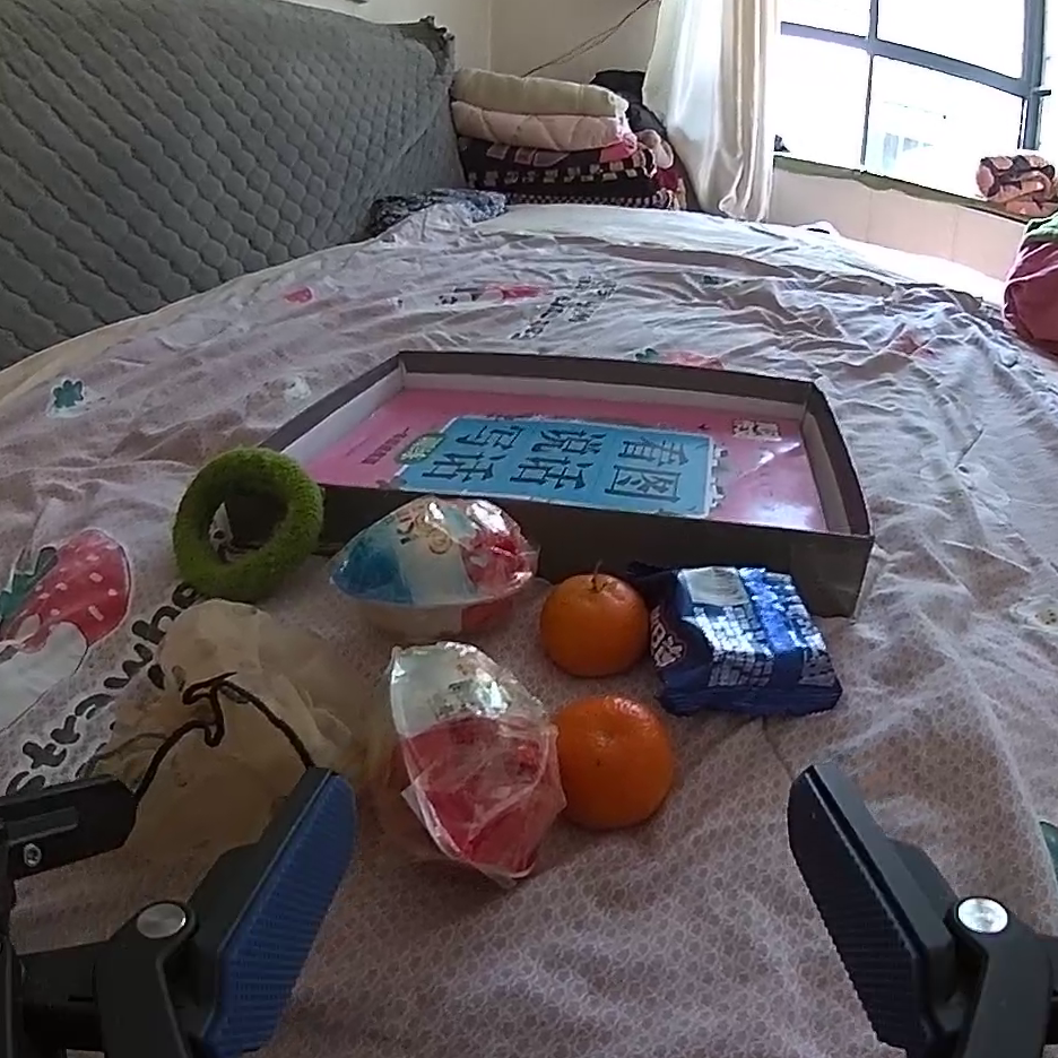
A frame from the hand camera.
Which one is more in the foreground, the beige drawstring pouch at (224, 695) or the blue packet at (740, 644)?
The beige drawstring pouch

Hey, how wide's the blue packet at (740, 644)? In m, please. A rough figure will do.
0.06 m

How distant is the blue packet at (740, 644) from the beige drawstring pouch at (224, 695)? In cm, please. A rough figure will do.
15 cm

